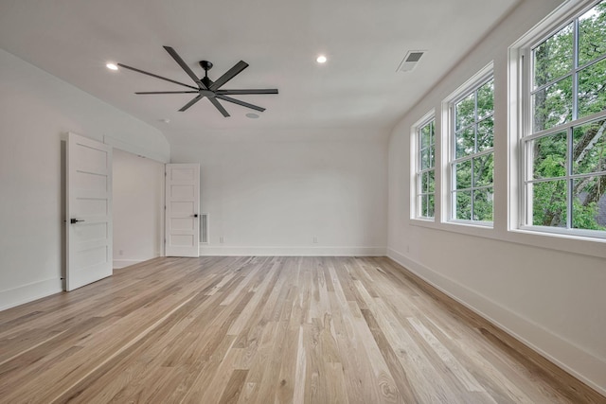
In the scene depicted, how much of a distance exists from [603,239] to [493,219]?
86cm

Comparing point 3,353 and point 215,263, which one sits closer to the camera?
point 3,353

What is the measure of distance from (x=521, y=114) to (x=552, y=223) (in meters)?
0.96

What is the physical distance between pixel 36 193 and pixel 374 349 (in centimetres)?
410

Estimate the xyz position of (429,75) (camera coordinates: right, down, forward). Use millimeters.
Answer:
(1598, -1604, 3121)

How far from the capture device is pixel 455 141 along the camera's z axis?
10.6 ft

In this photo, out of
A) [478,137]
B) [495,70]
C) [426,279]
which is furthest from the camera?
[426,279]

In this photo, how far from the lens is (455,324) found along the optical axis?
2.25m

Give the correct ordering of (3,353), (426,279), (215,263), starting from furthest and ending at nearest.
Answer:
(215,263) > (426,279) > (3,353)

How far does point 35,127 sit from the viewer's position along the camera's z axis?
298 cm

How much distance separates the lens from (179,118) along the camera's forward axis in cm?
464

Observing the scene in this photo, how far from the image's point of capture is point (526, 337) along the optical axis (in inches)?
75.2

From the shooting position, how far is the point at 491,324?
2.24 meters

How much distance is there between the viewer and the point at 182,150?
5734 mm

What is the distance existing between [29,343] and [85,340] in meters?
0.41

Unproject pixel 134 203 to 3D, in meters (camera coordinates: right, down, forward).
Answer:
(-3.69, 0.04, 5.43)

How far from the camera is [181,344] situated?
1.94 meters

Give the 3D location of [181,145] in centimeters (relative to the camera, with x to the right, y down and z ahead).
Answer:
(-282, -132, 572)

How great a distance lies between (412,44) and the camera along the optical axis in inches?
98.7

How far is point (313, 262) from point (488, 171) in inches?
129

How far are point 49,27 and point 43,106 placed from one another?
1254 millimetres

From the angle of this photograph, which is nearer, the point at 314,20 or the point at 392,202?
the point at 314,20

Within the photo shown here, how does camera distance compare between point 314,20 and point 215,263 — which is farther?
point 215,263
